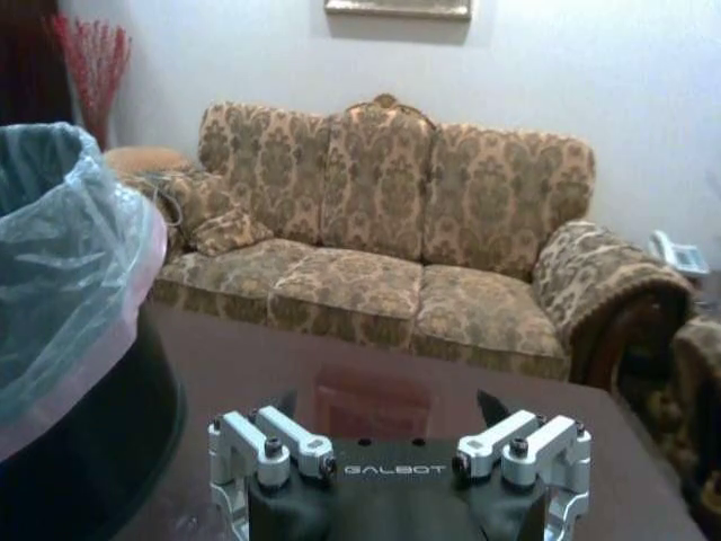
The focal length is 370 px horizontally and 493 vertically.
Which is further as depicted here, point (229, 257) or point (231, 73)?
point (231, 73)

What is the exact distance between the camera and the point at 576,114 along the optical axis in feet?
6.31

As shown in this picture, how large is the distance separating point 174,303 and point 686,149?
2512 millimetres

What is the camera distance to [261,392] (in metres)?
0.77

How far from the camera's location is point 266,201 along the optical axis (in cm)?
198.3

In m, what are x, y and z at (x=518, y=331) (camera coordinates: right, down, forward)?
(0.534, 0.143, 1.259)

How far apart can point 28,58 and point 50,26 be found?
22.1 centimetres

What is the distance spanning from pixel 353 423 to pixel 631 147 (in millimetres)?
1986

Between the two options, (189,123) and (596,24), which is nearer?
(596,24)

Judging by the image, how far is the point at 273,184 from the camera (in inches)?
77.84

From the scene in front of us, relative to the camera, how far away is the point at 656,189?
6.280 feet

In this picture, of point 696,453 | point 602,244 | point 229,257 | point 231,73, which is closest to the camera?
point 696,453

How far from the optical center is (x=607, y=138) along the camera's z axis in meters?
1.91

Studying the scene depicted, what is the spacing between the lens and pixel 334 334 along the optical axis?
4.418 ft

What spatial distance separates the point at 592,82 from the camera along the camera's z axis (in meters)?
1.88

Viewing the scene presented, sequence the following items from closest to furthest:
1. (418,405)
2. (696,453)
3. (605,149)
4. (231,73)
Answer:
1. (418,405)
2. (696,453)
3. (605,149)
4. (231,73)

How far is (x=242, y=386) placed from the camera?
78.4 cm

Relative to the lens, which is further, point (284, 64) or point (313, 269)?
point (284, 64)

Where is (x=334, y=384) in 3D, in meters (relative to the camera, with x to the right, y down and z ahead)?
(-0.067, 0.182, 0.819)

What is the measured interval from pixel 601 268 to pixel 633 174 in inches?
39.68

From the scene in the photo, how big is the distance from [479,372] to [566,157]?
116.5cm

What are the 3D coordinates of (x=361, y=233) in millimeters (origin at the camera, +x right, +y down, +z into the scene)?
(-14, -165, 1896)

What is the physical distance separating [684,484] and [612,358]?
323mm
